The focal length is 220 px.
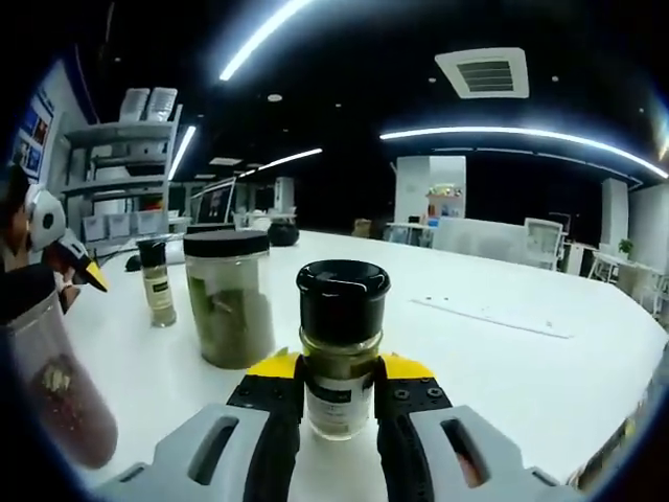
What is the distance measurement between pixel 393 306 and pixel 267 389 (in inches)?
11.17

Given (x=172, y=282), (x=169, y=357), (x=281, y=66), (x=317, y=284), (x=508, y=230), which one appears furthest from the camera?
(x=281, y=66)

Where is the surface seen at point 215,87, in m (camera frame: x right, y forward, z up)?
(-1.644, 1.994, 2.211)

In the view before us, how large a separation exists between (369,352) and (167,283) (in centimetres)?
25.9

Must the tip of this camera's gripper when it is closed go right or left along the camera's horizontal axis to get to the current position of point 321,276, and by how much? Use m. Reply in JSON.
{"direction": "left", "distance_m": 0.018}

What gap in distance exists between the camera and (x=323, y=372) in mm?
87

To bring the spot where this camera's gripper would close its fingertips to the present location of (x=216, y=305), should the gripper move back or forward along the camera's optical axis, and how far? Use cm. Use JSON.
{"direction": "forward", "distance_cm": 3.2}

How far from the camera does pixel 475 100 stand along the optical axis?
6.427ft

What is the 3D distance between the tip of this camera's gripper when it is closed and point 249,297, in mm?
99

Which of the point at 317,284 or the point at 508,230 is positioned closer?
the point at 317,284

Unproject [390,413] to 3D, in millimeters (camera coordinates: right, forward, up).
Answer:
(19, 65, -60)

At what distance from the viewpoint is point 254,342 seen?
0.177 meters

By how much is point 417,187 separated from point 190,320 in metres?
5.369

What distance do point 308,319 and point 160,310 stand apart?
0.245 meters

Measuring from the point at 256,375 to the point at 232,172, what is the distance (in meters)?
6.211

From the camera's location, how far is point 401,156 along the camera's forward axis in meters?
5.058

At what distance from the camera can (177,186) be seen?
4606 millimetres

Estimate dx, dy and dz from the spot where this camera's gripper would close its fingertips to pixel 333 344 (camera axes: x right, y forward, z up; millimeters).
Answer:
(-13, -45, 19)

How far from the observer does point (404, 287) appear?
16.57 inches

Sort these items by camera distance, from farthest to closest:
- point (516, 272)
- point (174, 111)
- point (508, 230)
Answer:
point (174, 111), point (508, 230), point (516, 272)

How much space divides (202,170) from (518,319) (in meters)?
6.421

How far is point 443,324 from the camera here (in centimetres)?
26.9

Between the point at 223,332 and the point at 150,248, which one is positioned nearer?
the point at 223,332

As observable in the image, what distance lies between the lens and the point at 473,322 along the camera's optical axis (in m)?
0.266

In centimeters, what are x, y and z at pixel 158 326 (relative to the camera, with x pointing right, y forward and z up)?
(-23.6, 20.6, -9.8)

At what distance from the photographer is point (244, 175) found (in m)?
5.251

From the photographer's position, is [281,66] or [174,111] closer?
[281,66]
